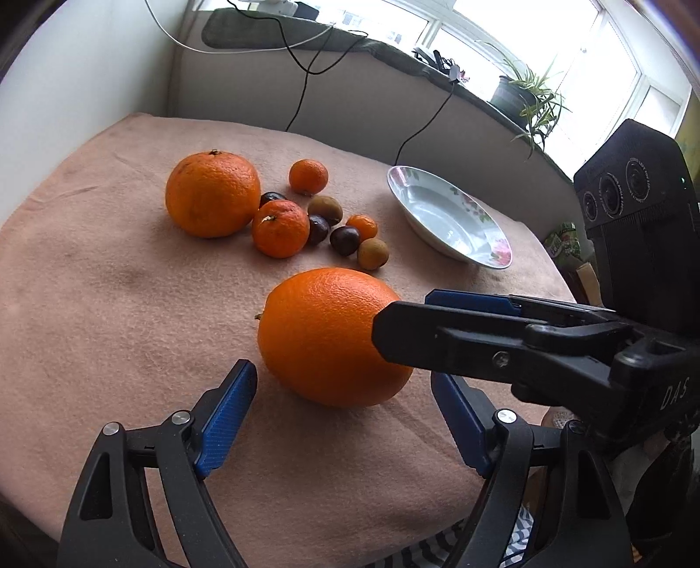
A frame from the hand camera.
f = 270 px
Query: How much farther away does the point at <341, 151> sit than the point at <263, 509>? (Unit: inches) No need to be exact. Answer in JSON.
Result: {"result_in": 10}
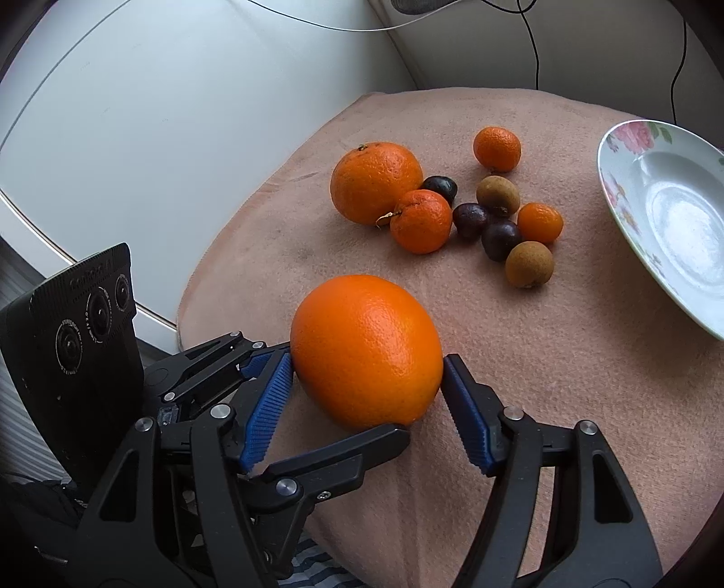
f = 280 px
Query: How much farther away does the point at <271, 129> sit than the point at <222, 388>? (Unit: inches) No need to be exact. Answer in JSON.
Result: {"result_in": 8}
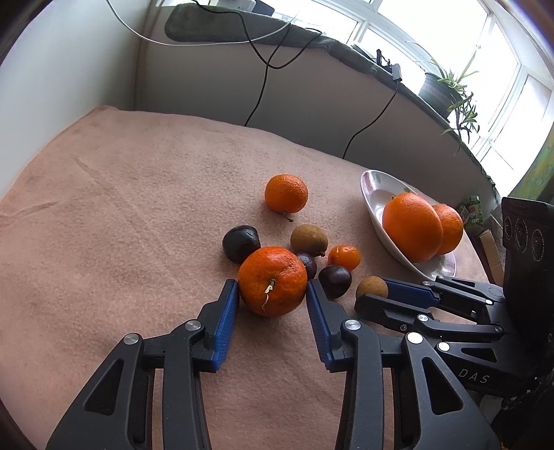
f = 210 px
Query: How much farther away does the point at <328, 177> sit than the point at <307, 380>? (Unit: inches) No need to be exact. Answer in JSON.
Result: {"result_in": 6}
